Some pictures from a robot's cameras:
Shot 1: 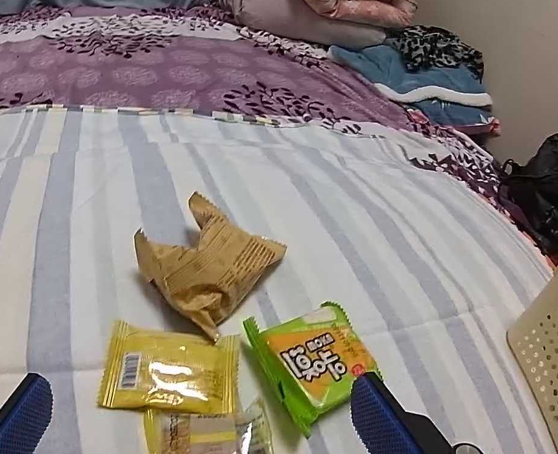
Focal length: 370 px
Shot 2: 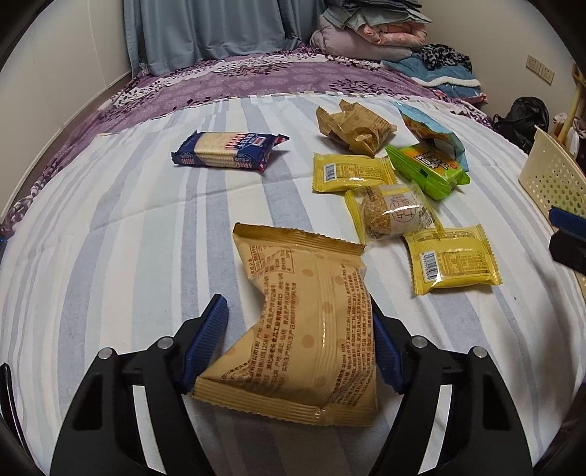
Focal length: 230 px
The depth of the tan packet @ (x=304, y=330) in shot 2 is eight centimetres.
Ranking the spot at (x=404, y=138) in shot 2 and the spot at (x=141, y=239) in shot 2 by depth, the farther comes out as the spot at (x=404, y=138) in shot 2.
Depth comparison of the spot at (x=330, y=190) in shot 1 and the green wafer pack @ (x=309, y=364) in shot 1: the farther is the spot at (x=330, y=190) in shot 1.
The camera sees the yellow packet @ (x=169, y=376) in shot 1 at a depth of eighteen centimetres.
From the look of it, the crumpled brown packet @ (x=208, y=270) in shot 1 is twenty-one centimetres from the camera.
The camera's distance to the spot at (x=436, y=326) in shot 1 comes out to twenty-nine centimetres.
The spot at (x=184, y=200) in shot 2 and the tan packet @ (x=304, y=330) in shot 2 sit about sixteen centimetres from each other.
